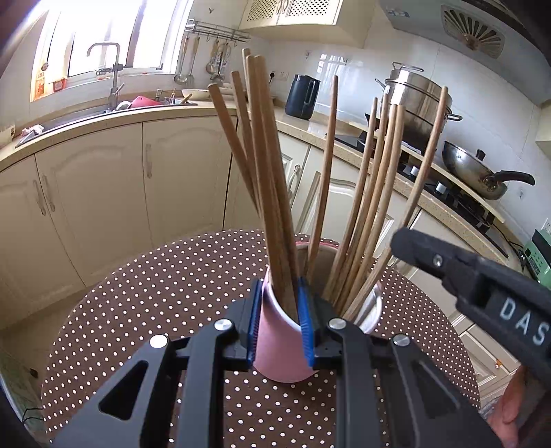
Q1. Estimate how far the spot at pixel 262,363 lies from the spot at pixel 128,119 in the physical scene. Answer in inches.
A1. 30.9

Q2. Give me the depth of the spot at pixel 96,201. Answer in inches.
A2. 22.5

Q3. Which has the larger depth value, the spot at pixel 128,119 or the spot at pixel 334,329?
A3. spot at pixel 128,119

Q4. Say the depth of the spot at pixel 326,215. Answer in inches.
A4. 28.9

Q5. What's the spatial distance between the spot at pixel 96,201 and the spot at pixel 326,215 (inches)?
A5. 34.1

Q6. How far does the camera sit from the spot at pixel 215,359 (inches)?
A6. 2.4

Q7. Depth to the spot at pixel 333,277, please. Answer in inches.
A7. 6.1

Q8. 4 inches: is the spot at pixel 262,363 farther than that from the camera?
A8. Yes.

